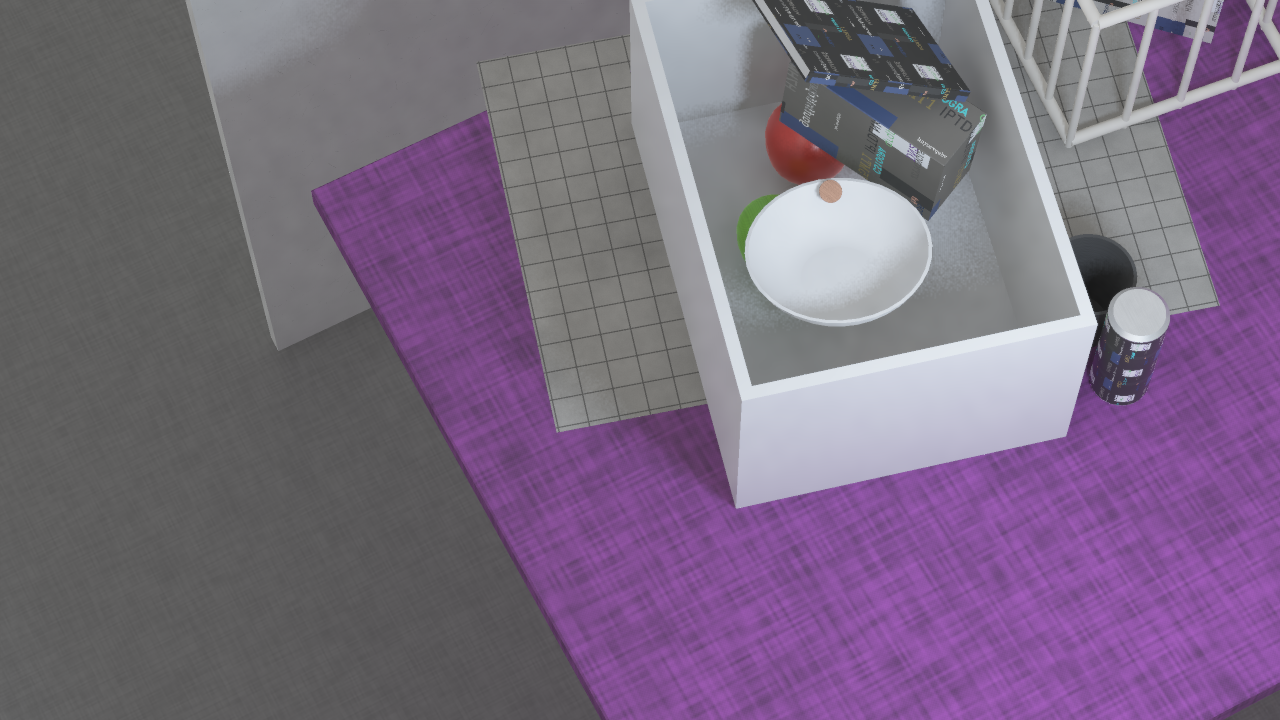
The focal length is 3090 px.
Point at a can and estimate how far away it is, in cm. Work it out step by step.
Position in the image: (1129, 345)
Edges: (1100, 337), (1158, 355)
Span in pixels = sqrt((1158 - 1100)^2 + (355 - 337)^2) = 61 px
Physical span ≈ 5.2 cm
Depth = focal length * physical span / span in pixels = 3090 * 5.2 / 61 = 263.4 cm
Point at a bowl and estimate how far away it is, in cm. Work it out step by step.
Position in the image: (838, 252)
Edges: (745, 252), (931, 252)
Span in pixels = 931 - 745 = 186 px
Physical span ≈ 15.8 cm
Depth = focal length * physical span / span in pixels = 3090 * 15.8 / 186 = 262.5 cm
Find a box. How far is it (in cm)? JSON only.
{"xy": [888, 136], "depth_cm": 265.9}
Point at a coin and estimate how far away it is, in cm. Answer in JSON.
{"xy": [830, 191], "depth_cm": 266.8}
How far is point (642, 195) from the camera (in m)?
2.833
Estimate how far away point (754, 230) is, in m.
2.646
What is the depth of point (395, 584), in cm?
350.1
